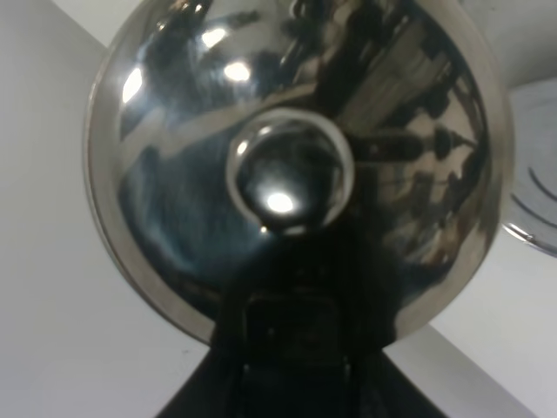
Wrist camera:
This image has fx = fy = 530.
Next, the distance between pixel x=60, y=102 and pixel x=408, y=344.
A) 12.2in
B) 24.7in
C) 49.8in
A
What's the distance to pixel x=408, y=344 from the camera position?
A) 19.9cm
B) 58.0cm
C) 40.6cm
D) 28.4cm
C
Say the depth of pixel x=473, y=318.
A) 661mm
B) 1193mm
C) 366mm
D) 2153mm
C
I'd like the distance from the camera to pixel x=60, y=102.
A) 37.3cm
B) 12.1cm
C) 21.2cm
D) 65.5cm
A
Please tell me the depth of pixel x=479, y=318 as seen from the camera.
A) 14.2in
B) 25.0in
A
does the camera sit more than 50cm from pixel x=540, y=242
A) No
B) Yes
A
